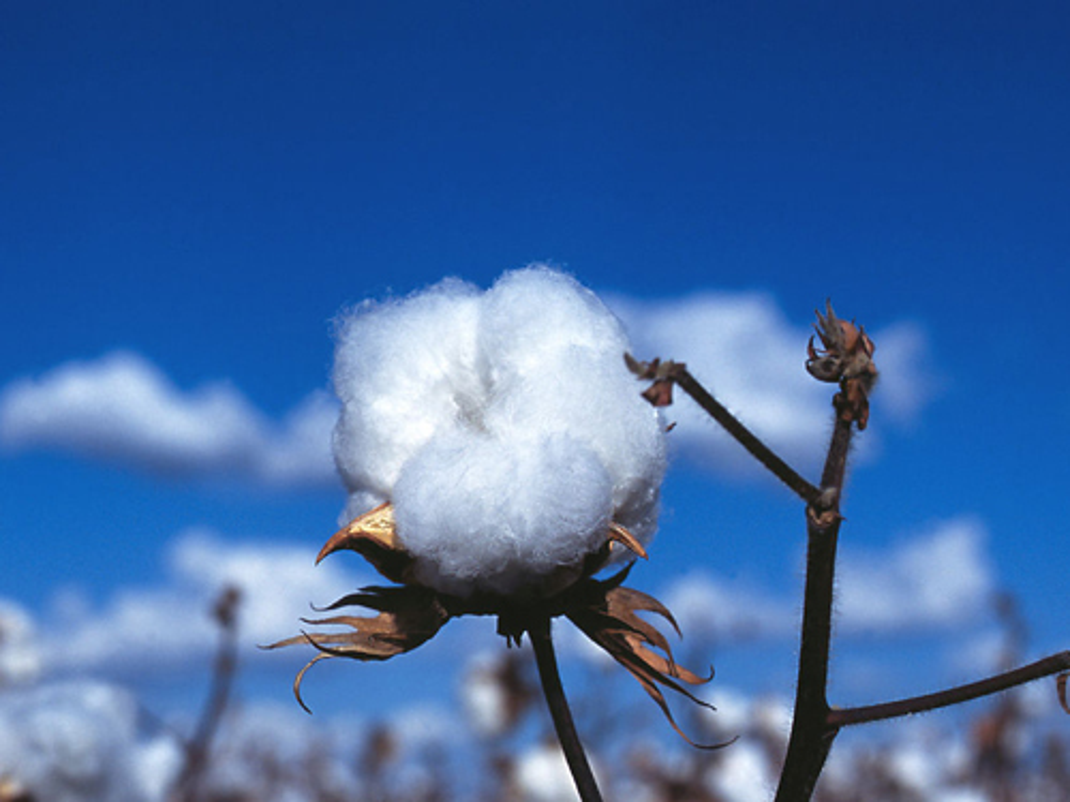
estimated 3D distance, the brown plant stem at (745, 437) to the curled dried leaf at (373, 631): 10 centimeters.
shallower of the brown plant stem at (745, 437) and the curled dried leaf at (373, 631): The brown plant stem.
distance between the surface at (424, 492) and the white cotton fiber at (497, 430): 2 centimeters.
the surface at (446, 486) camera distance: 37 centimeters.
